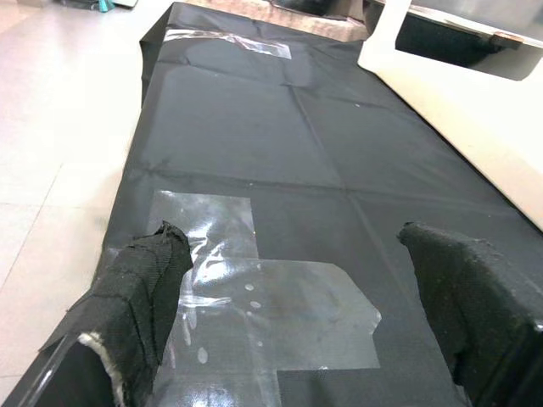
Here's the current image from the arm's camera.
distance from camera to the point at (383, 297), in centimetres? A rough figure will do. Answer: 19 cm
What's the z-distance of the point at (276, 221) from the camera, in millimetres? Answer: 218 mm
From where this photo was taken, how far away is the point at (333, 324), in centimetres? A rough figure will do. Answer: 17 cm
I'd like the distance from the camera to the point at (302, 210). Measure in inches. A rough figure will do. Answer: 9 in
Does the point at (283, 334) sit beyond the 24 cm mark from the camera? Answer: no
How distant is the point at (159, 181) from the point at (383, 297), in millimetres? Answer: 152 mm
